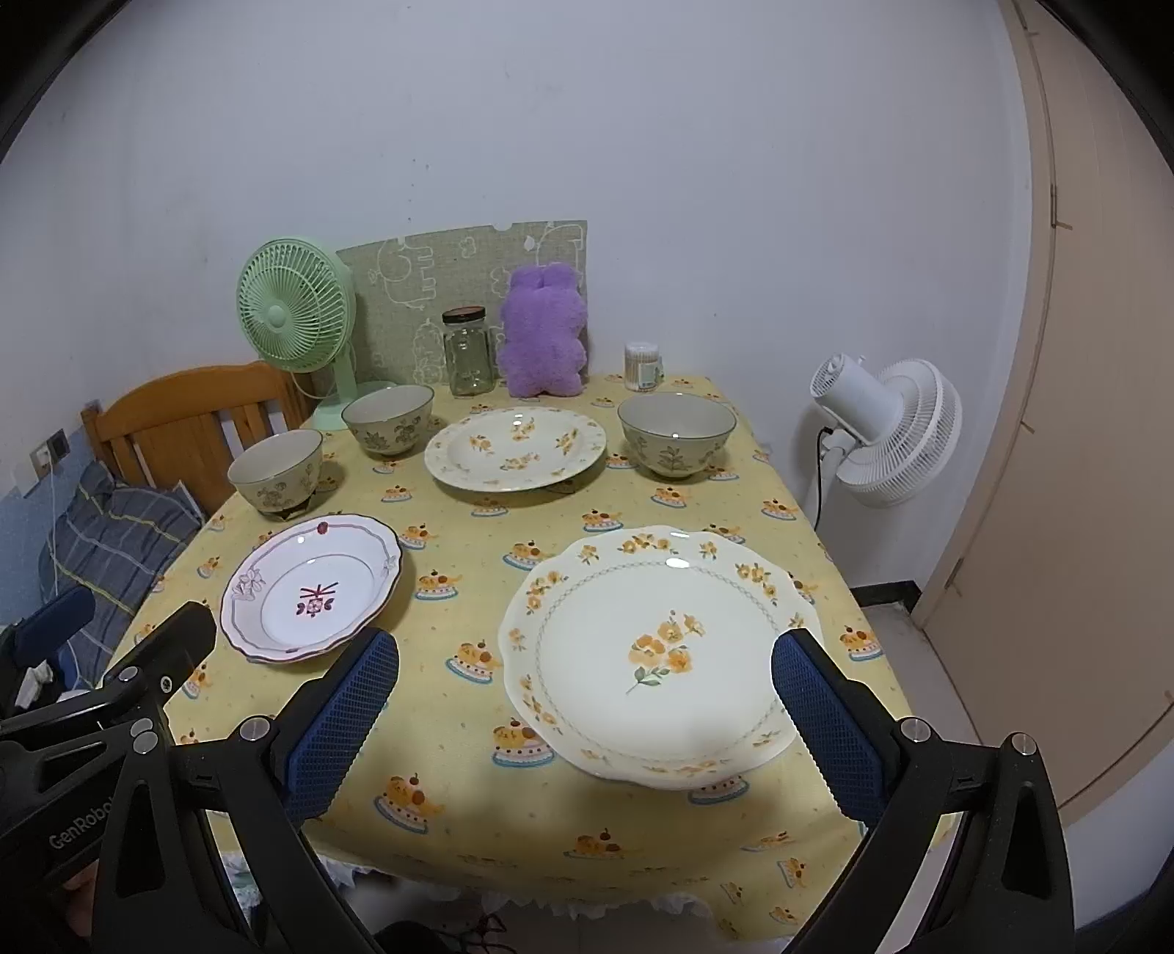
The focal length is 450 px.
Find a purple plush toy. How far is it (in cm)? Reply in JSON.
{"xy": [544, 312], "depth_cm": 64.8}
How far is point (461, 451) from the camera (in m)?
0.522
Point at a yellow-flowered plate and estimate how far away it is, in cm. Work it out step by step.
Location: (511, 448)
Edge pixels: (425, 461), (605, 436)
Size in pixels = √((605 − 425)² + (461 − 436)²) = 182 px
Actual size ≈ 20.3 cm
Depth = focal length × actual size ÷ size in pixels = 450 × 20.3 ÷ 182 = 50.2 cm
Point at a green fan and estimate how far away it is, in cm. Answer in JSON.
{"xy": [295, 289], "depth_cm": 47.3}
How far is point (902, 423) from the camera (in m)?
0.607
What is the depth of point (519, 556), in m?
0.394
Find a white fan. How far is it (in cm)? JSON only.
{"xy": [894, 442], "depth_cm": 61.1}
